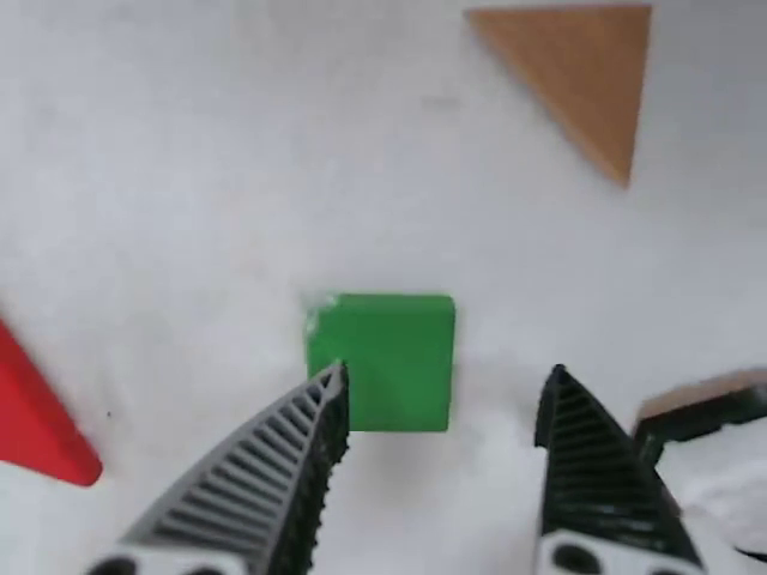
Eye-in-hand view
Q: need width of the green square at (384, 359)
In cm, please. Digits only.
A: 3.7
